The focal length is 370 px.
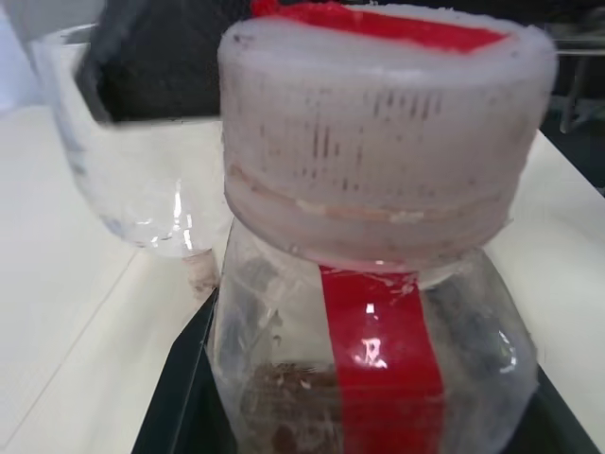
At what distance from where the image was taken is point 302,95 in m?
0.070

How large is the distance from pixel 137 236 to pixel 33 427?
0.128m

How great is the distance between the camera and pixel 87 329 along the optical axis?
0.784ft

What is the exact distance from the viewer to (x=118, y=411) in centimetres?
19.5

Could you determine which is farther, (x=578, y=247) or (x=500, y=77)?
(x=578, y=247)

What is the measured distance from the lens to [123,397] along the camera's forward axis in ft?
0.659

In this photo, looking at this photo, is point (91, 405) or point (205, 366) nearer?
point (205, 366)

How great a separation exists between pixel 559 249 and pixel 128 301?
0.309 m

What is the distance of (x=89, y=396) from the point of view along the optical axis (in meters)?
0.203

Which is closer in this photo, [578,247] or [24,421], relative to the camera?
[24,421]

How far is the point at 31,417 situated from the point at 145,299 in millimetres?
87

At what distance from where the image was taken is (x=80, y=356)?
8.82 inches

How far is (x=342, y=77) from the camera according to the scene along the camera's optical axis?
0.218 ft

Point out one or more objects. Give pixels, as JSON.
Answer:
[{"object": "wine glass", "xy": [122, 180]}]

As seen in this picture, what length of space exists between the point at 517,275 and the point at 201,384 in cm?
24.6

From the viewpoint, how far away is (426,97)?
2.77 inches

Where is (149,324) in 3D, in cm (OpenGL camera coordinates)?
(-9.8, -6.2, -23.8)

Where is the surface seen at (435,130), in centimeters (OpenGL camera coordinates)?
(2.6, 1.9, -7.2)
